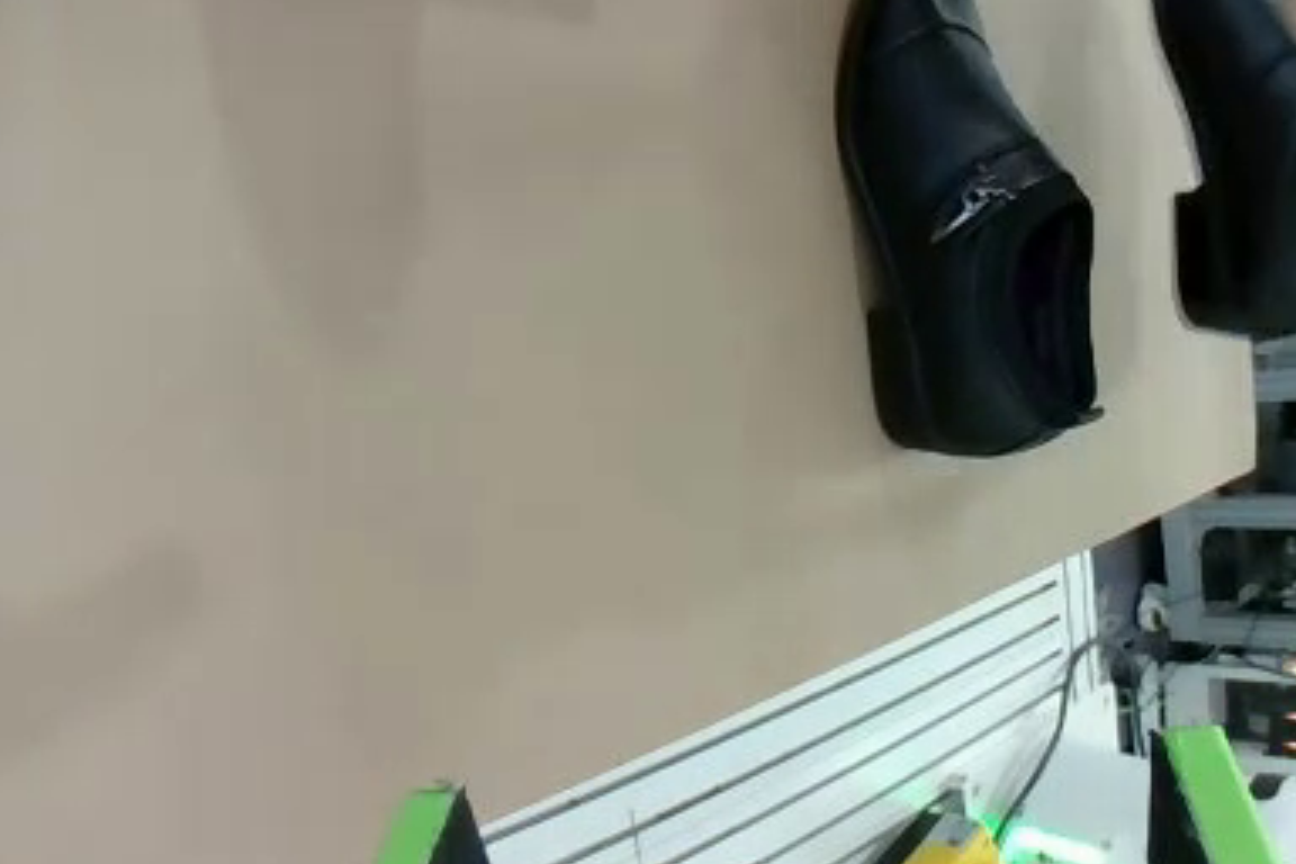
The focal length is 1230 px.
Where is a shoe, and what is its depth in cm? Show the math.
Pixel: (980, 234)
Endpoints: (857, 203), (1067, 173)
Apparent size = √((1067 - 857)² + (203 - 173)²) = 212 px
Physical size ≈ 10.2 cm
Distance from the camera = focal length · physical size / apparent size = 1230 · 10.2 / 212 = 59.2 cm
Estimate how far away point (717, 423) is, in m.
0.52
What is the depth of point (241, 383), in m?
0.36
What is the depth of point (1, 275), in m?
0.30
